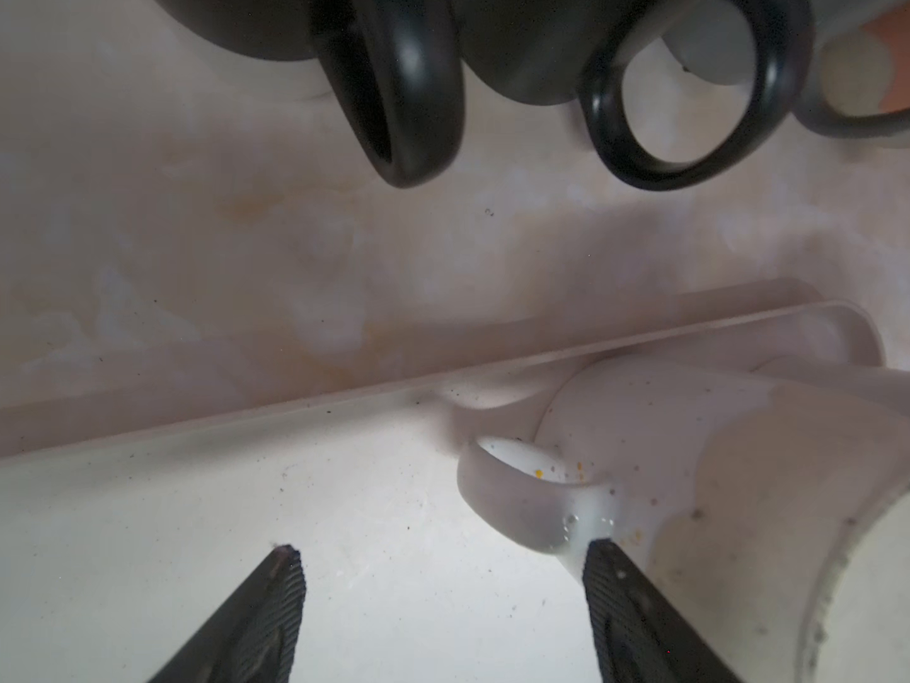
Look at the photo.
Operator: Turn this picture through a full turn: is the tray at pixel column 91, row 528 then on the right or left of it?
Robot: left
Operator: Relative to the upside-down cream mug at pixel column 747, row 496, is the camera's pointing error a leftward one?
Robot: yes
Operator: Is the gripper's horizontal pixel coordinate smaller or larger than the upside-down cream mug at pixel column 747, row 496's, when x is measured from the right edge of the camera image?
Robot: larger
